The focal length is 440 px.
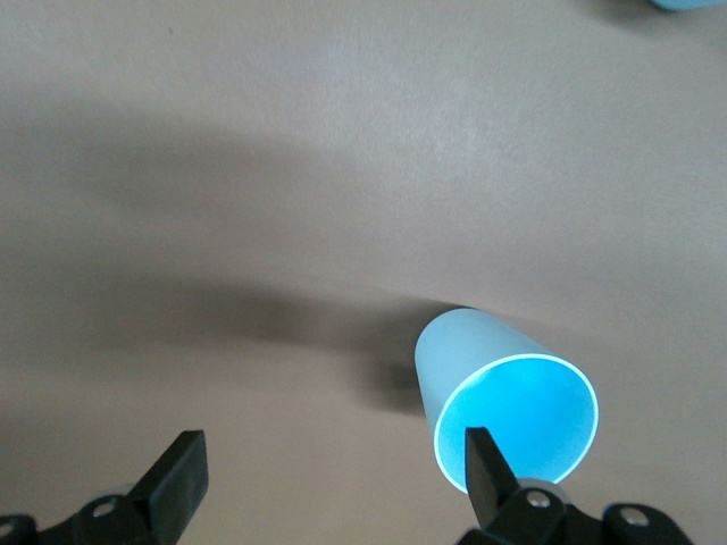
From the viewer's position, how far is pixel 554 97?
0.223 metres

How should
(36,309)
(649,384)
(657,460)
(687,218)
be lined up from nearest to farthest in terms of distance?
1. (36,309)
2. (687,218)
3. (649,384)
4. (657,460)

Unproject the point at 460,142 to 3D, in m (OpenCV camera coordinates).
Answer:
(0.048, -0.068, 0.225)

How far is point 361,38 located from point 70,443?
0.892 ft

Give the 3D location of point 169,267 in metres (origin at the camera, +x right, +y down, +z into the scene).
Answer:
(-0.102, -0.004, 0.227)

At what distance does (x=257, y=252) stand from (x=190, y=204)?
0.040 m

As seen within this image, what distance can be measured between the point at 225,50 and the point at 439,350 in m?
0.174

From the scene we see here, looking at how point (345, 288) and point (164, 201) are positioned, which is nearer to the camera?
point (164, 201)

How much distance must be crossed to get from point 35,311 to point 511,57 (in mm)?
274

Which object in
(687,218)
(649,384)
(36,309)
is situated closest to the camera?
(36,309)

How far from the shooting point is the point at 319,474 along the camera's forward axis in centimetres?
27.8

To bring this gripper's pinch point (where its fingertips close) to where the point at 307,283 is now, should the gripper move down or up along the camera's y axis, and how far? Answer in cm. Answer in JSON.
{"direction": "up", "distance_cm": 5.5}

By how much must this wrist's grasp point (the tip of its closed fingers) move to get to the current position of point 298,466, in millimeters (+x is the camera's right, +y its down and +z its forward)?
(-32, 61, 111)

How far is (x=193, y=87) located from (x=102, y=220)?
8.0cm

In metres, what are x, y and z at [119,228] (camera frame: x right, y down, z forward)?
(-0.123, -0.023, 0.219)

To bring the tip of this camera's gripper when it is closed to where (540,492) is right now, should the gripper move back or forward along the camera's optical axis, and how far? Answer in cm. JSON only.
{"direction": "back", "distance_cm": 5.9}

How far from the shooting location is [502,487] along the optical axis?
0.113 metres

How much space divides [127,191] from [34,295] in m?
0.075

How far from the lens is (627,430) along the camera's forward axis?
0.973 feet

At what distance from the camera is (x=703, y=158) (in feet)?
0.797

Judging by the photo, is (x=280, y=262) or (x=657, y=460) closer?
(x=280, y=262)

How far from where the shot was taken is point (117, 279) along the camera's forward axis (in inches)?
8.90

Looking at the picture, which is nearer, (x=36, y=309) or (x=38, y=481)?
(x=36, y=309)

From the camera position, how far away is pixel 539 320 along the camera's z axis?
0.862 feet

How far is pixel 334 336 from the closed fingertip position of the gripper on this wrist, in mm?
90

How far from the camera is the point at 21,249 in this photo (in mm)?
216

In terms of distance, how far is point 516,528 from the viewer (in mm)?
92
